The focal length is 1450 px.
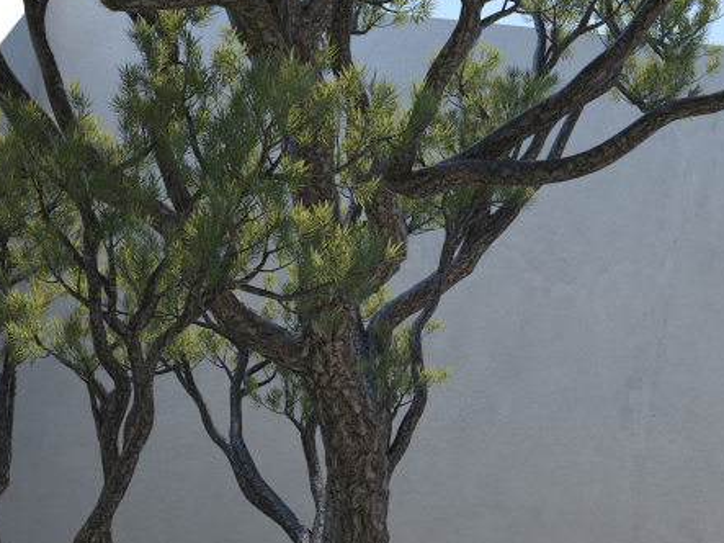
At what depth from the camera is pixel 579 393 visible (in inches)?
216

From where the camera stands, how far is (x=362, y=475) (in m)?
2.67

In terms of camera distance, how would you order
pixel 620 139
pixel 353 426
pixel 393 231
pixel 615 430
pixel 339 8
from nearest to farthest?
1. pixel 620 139
2. pixel 339 8
3. pixel 393 231
4. pixel 353 426
5. pixel 615 430

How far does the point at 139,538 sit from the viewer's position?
5.58 meters

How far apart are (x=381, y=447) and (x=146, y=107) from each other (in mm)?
790

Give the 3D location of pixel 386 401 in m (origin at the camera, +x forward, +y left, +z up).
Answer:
(2.84, -0.05, -0.25)

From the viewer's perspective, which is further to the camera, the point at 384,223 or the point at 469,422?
the point at 469,422

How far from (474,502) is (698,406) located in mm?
901

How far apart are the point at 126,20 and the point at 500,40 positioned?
1.46 meters

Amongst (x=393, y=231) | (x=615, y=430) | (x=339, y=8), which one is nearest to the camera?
(x=339, y=8)

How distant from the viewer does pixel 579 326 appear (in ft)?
18.1

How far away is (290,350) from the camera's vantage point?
8.77ft

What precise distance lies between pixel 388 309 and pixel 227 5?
3.12 feet

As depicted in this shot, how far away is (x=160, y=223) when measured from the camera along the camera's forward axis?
2.57 metres

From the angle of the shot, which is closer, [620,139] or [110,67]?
[620,139]

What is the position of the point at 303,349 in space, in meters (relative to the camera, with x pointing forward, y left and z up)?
(2.67, 0.11, -0.14)

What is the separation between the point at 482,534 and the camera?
215 inches

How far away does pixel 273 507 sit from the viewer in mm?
3053

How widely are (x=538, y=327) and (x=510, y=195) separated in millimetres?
2504

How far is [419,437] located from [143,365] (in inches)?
133

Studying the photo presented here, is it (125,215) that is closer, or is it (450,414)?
(125,215)

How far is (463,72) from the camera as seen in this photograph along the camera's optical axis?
3126mm

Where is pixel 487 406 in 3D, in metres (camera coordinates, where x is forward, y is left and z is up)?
(5.52, -0.48, -0.51)
